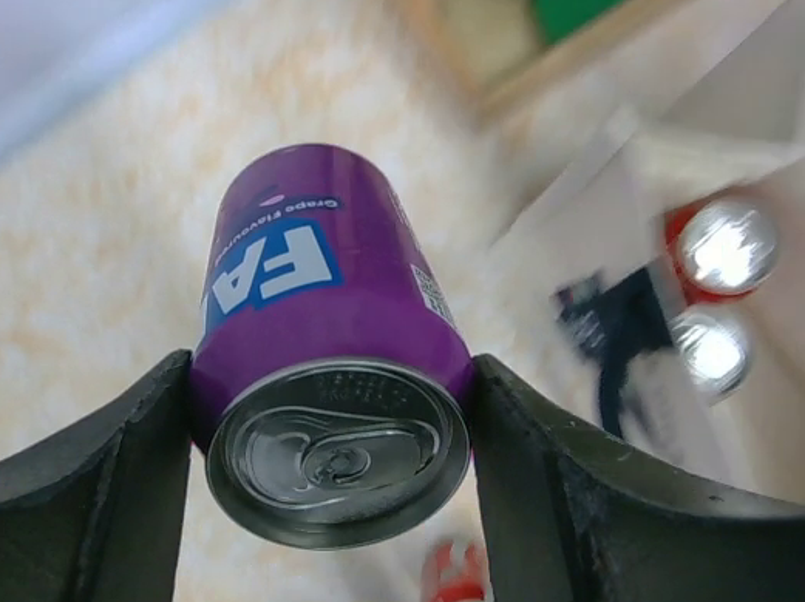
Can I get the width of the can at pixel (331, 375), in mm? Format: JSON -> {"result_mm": 57}
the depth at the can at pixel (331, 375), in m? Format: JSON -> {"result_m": 0.111}
